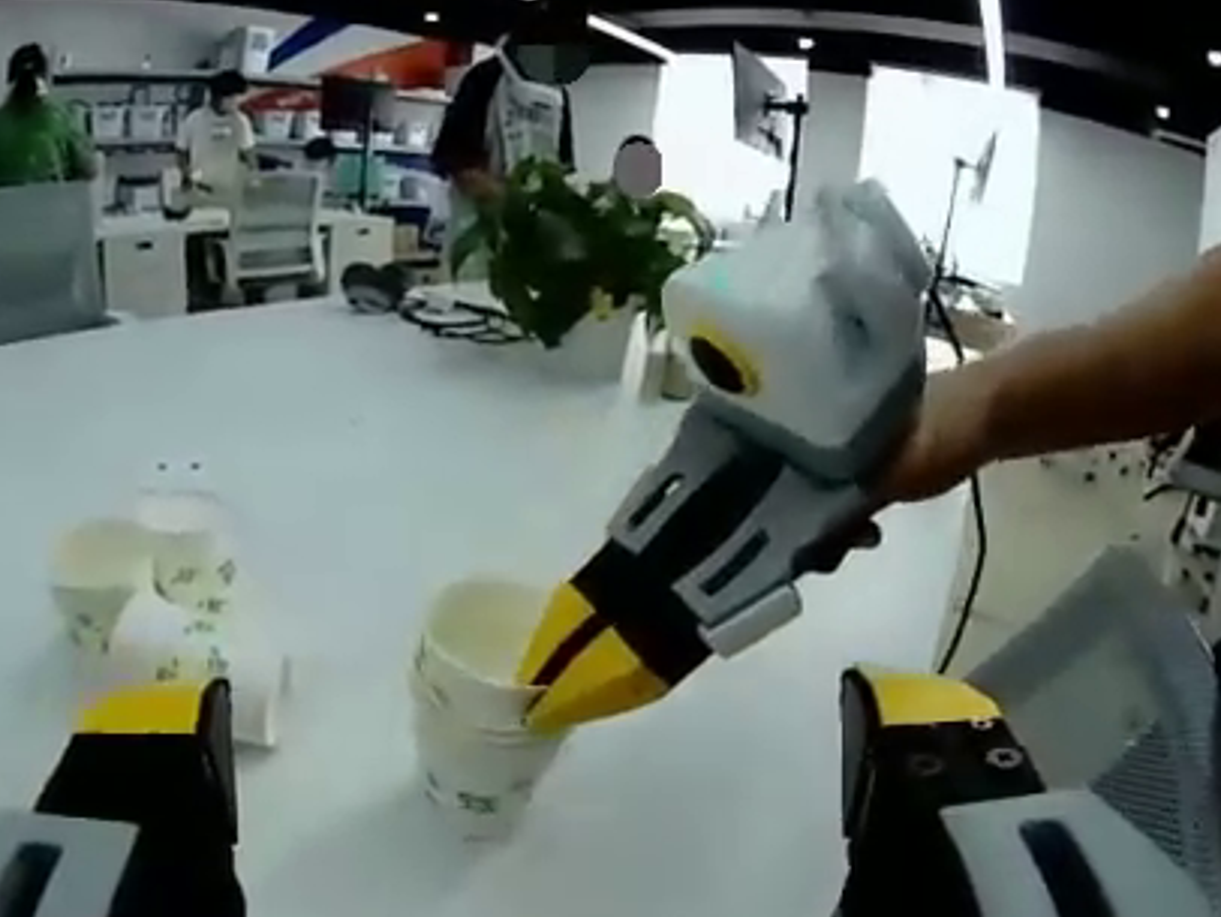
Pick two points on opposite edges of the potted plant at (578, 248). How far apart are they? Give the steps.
Actual size ≈ 22.9 cm
Opposite edges: (524, 326), (619, 191)
Size in pixels = √((619 − 524)² + (326 − 191)²) = 165 px
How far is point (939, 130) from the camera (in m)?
4.451
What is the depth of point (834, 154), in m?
5.176
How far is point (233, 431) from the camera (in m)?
0.624
